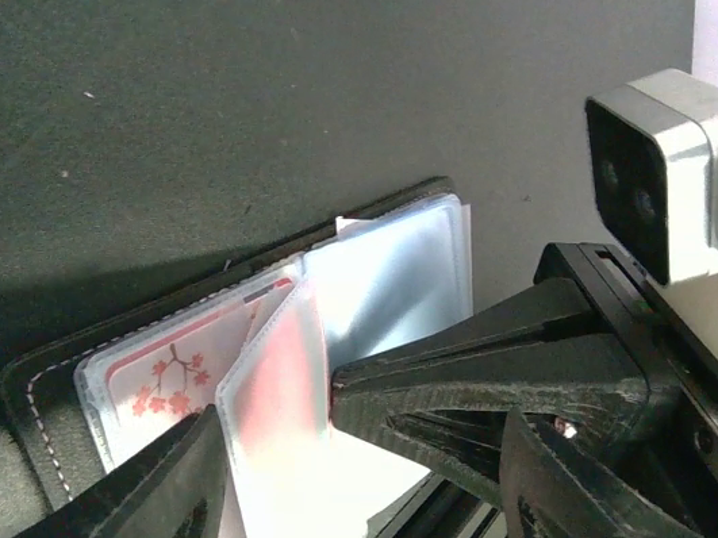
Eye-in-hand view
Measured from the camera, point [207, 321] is 123 millimeters away.
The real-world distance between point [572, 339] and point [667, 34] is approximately 418 millimeters.
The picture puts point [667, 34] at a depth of 438 millimeters.
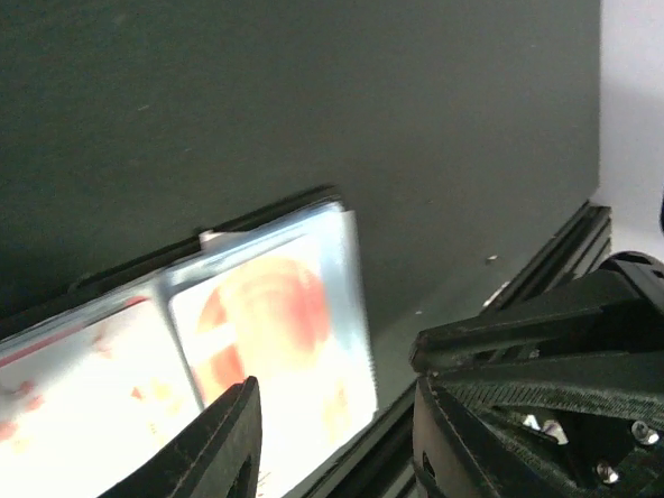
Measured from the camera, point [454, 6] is 243 millimeters away.
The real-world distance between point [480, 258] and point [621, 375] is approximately 174 millimeters.
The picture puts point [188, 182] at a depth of 133 millimeters.
